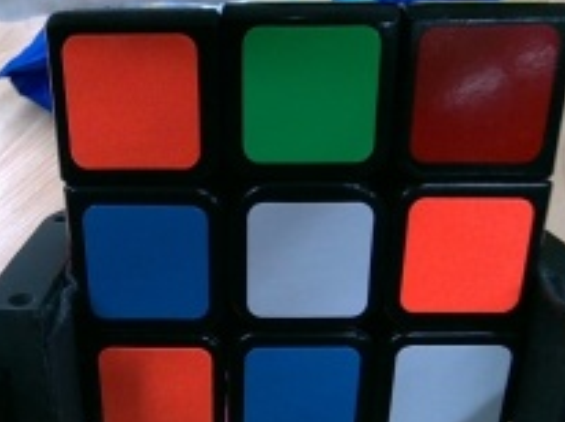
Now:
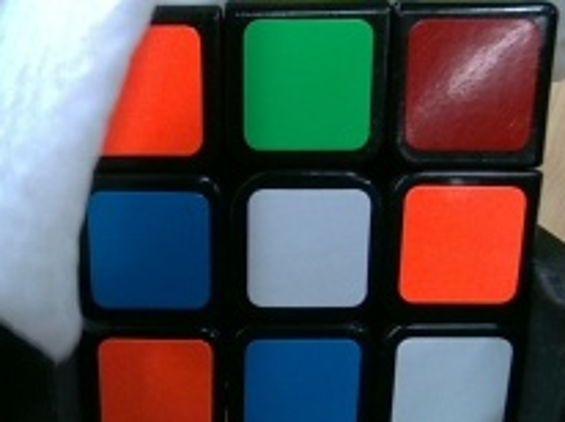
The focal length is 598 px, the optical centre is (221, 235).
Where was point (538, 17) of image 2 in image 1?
moved
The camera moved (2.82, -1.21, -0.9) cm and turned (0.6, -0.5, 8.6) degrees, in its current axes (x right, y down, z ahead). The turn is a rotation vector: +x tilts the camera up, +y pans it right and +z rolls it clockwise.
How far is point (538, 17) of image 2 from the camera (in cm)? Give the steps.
In image 1: it moved, so can't triangulate
Depth by eye ≈ 7.4 cm
